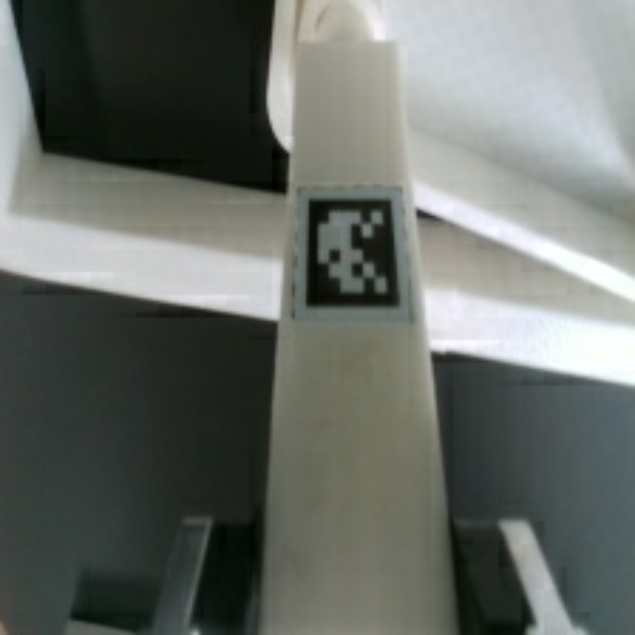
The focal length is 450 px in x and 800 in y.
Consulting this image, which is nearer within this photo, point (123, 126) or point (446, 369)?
point (123, 126)

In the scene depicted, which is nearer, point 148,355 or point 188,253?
point 188,253

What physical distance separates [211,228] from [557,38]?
154 millimetres

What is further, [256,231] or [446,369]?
[446,369]

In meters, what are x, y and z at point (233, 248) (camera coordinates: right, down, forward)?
(-0.040, -0.016, 0.203)

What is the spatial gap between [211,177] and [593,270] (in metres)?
0.174

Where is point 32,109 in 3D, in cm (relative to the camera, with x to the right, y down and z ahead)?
(-13.7, -5.4, 21.3)

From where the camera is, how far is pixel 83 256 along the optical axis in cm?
20.7

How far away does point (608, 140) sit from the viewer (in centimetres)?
19.6

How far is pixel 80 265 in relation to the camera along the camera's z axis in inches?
8.20

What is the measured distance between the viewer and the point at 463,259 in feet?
0.679

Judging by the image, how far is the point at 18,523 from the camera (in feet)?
1.156

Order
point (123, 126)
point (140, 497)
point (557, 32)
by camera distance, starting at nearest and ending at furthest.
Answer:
point (557, 32)
point (123, 126)
point (140, 497)

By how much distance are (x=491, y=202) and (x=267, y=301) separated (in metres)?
0.102

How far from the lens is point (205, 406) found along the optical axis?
28.4 cm

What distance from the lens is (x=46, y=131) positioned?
217 millimetres

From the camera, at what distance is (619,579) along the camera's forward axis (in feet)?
1.054

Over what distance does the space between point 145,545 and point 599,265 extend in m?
0.322

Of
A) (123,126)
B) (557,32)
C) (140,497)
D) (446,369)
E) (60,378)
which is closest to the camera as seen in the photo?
(557,32)

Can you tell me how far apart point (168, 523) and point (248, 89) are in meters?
0.214

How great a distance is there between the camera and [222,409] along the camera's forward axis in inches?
11.17

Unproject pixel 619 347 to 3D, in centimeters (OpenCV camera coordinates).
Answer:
(13.3, 0.9, 20.1)

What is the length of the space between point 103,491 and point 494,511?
276 mm
